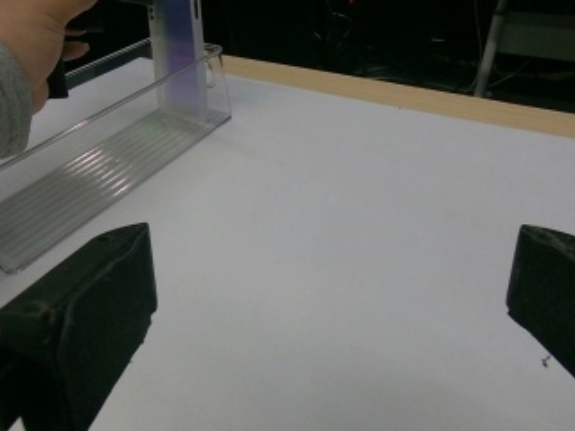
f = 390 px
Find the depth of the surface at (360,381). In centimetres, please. Somewhere near 19.8 cm.
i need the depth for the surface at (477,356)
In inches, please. Approximately 7.9 in.
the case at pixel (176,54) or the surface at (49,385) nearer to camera The surface at (49,385).
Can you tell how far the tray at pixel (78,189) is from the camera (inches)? Approximately 13.5 in.
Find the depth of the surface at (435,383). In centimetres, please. Roughly 19.4 cm from the viewpoint.
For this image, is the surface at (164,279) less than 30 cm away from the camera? Yep.
